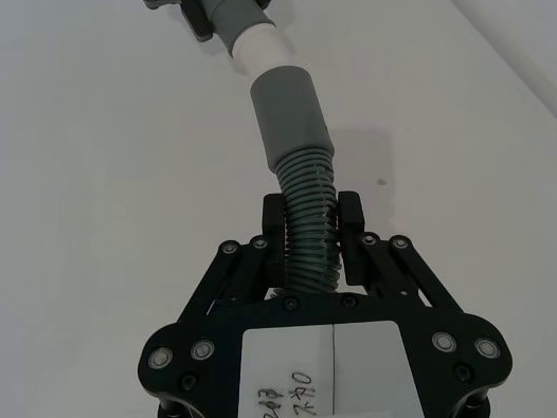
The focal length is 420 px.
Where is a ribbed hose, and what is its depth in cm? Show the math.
Location: (305, 174)
Edges: (286, 223), (334, 219)
Span in the image = sqrt((334 - 286)**2 + (223 - 219)**2) = 48 px
Real span ~ 1.9 cm
Depth = focal length * real span / span in the image = 420 * 1.9 / 48 = 16.6 cm
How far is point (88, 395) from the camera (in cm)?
19.4
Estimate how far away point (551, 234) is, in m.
0.245
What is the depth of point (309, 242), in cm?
15.6
